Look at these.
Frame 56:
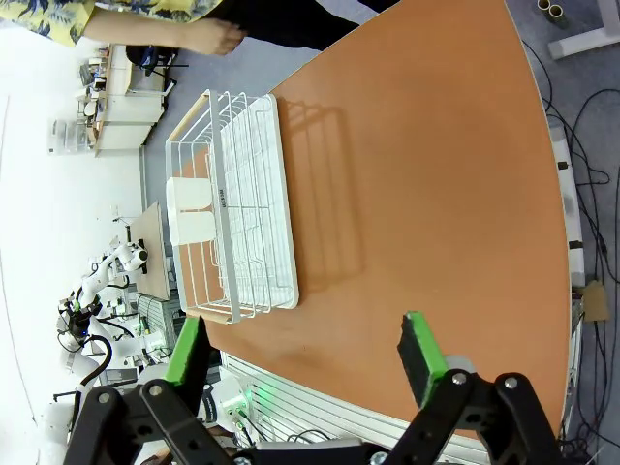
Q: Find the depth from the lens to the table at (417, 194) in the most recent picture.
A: 43 centimeters
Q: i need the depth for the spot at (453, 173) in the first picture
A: 39 centimeters
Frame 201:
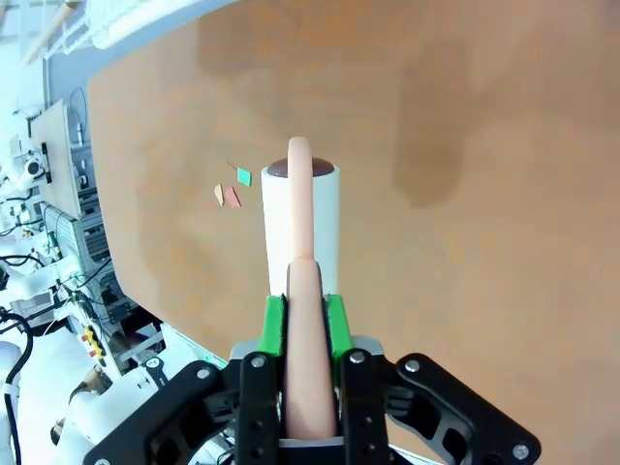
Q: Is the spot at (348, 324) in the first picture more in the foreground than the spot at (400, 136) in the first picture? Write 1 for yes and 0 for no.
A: 0
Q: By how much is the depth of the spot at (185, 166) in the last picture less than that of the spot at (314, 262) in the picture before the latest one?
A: 8 centimeters
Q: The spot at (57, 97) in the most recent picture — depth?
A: 307 centimeters
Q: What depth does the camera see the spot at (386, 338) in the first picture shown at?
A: 48 centimeters
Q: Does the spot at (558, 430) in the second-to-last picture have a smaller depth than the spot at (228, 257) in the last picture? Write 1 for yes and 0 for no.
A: 1
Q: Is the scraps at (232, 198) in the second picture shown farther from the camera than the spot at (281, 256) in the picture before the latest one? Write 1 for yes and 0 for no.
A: 0
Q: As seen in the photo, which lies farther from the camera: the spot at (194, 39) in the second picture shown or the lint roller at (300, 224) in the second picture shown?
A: The spot at (194, 39) in the second picture shown
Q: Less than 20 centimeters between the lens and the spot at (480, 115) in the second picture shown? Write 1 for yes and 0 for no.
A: 0
